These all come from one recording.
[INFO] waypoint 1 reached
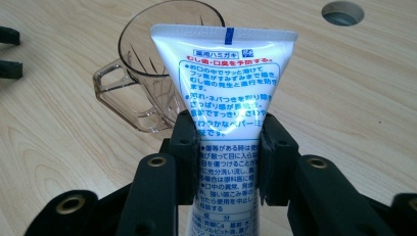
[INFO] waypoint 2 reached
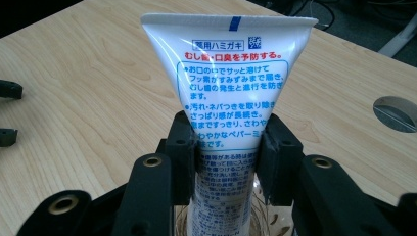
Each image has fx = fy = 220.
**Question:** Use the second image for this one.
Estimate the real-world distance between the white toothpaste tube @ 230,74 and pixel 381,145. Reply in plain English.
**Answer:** The real-world distance between the white toothpaste tube @ 230,74 and pixel 381,145 is approximately 22.2 cm.

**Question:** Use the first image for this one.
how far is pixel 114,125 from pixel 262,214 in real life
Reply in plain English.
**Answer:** The vector from pixel 262,214 to pixel 114,125 has a length of 17.7 cm.

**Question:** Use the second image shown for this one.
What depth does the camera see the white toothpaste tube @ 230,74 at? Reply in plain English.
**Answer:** Along the camera's viewing axis, the white toothpaste tube @ 230,74 is 8.2 cm out.

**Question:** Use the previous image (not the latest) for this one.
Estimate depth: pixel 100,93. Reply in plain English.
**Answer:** The distance from the camera to pixel 100,93 is 16.2 cm.

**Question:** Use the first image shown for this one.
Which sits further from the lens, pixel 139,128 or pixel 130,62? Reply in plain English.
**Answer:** Of pixel 130,62 and pixel 139,128, the one sitting further away is pixel 139,128.

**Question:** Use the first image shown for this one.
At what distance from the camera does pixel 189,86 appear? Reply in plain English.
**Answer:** The estimated depth of pixel 189,86 from the camera is 8.7 cm.

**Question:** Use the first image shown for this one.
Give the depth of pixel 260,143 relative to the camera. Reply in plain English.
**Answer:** Pixel 260,143 appears at a camera distance of 8.7 cm.

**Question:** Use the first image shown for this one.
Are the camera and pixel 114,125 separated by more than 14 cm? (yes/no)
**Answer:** yes

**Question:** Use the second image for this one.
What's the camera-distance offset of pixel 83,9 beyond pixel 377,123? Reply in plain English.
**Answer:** The difference in camera distance, pixel 83,9 minus pixel 377,123, is 19.0 cm.

